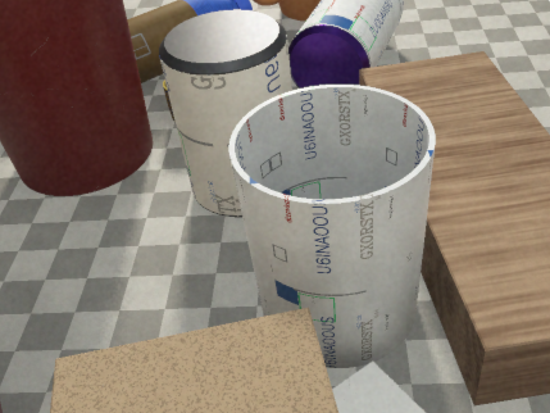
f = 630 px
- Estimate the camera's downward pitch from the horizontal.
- 40°
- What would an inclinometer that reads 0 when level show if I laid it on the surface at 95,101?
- 87°
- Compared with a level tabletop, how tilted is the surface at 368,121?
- 89°
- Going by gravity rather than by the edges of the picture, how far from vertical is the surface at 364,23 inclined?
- 47°
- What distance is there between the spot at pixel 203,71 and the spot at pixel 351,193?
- 103 millimetres
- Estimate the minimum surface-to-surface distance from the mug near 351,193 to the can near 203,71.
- 20 millimetres
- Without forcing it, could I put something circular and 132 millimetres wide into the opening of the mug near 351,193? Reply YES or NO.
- NO
